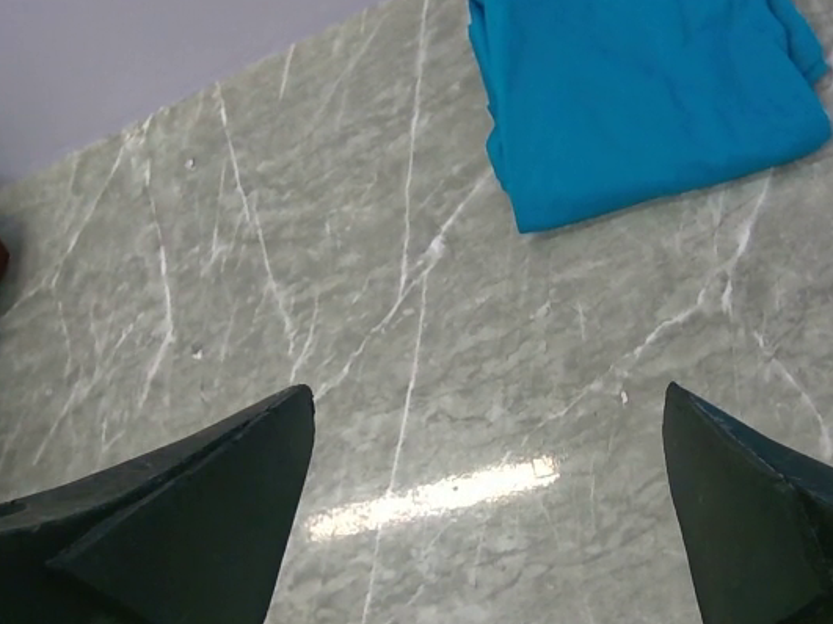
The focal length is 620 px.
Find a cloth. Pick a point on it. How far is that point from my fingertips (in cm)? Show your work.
Where the fingertips would meet: pixel (484, 401), depth ≈ 14.9 cm
Cloth: pixel (648, 76), depth ≈ 42.1 cm
Forward = object depth - fingertip depth = 42.1 - 14.9 = 27.2 cm
Right of the fingertips ≈ 10.2 cm
Down from the fingertips ≈ -18.9 cm
Straight-line distance = √(forward² + right² + down²) = √(27.2² + 10.2² + (-18.9)²) = 34.7 cm
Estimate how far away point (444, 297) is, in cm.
46.2
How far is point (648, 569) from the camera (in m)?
0.365
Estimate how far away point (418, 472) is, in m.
0.430
